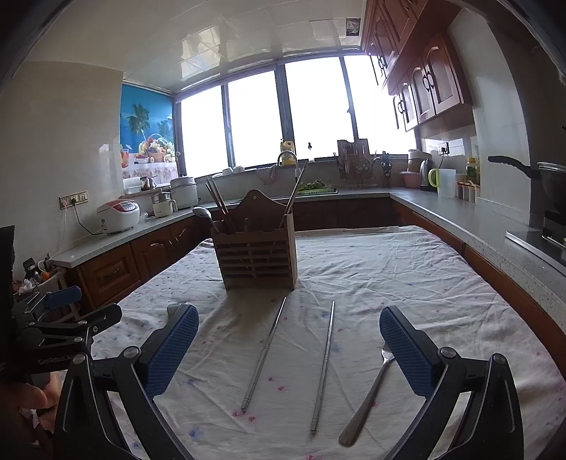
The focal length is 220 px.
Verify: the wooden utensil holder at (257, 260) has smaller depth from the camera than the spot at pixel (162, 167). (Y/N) Y
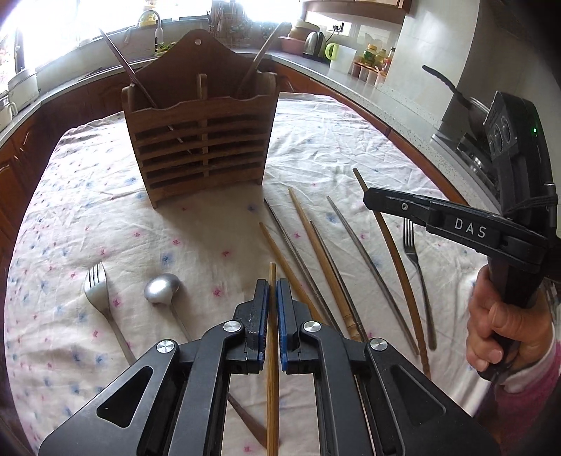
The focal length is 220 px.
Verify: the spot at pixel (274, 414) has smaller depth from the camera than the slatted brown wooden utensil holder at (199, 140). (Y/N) Y
